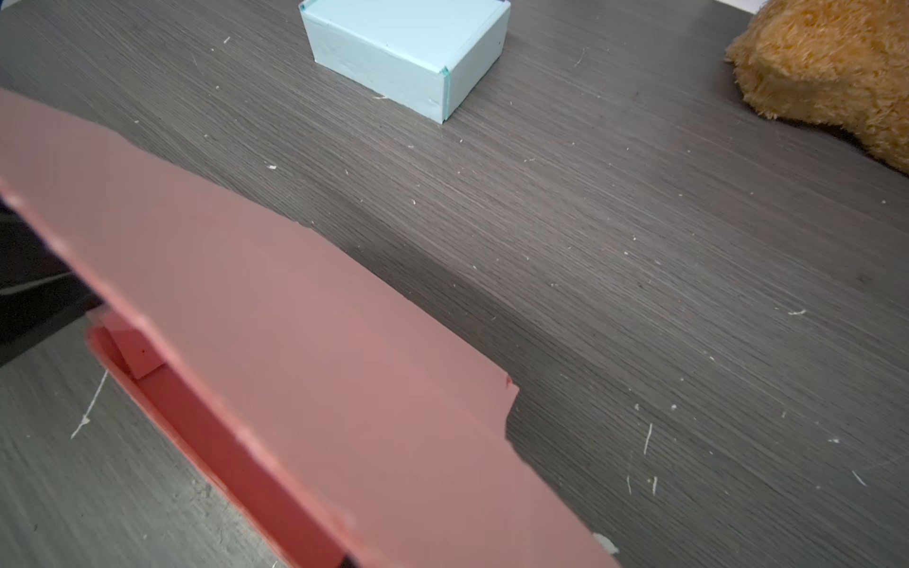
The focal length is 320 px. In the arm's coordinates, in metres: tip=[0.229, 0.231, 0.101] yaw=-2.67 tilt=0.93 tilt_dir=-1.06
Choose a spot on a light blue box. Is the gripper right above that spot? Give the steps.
Light blue box: at (418, 50)
Where the gripper would land: (439, 462)
Offset right in the picture: about -0.011 m
Offset up in the picture: about 0.271 m
Picture right, in the arm's axes = (cos(yaw), sin(yaw)) = (cos(-2.67), sin(-2.67)) = (-0.891, -0.454)
Picture up, in the arm's axes = (-sin(yaw), cos(yaw)) = (0.454, -0.891)
Move = offset right * picture right + offset up * picture up = -0.011 * (-0.891, -0.454) + 0.271 * (0.454, -0.891) = (0.133, -0.236) m
New position = tip + move = (0.229, 0.231) + (0.133, -0.236) = (0.362, -0.005) m
Length of the move = sqrt(0.133^2 + (-0.236)^2) = 0.271 m
Lined up (within 0.02 m)? 0.271 >= 0.02, so no
